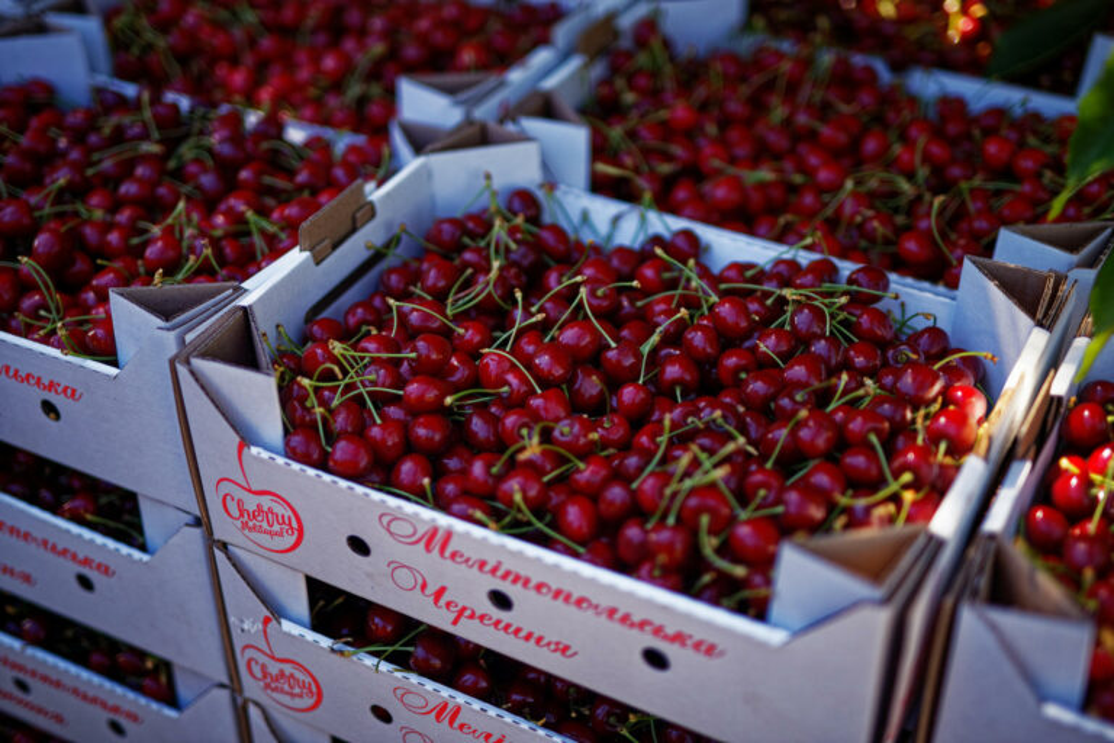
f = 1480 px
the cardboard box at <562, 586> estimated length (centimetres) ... 36
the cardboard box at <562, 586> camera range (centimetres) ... 65
